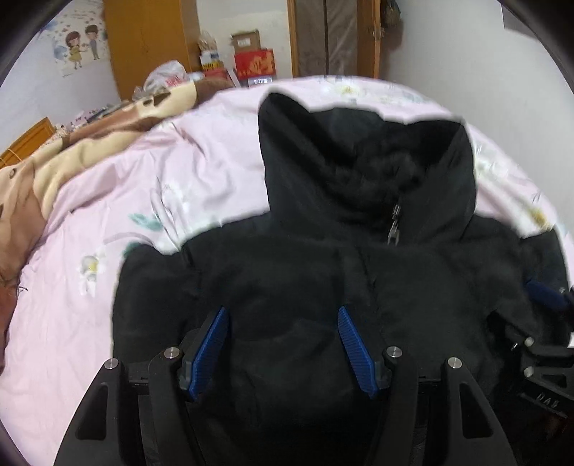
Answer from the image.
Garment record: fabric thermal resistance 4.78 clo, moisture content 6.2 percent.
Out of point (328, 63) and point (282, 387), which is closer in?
Point (282, 387) sits closer.
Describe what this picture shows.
A black garment with a zipper lies on a pale floral bed covering, with gripper fingers in the foreground, a beige and brown blanket to the left and wooden furniture behind.
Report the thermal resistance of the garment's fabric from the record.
The fabric's thermal resistance is 4.78 clo.
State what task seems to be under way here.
Someone or a robot seems to be handling a black garment on a bed, perhaps to fold it.
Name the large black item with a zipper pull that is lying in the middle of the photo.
It looks like a black jacket or similar garment.
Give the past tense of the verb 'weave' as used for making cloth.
The past tense of 'weave' is 'wove'.
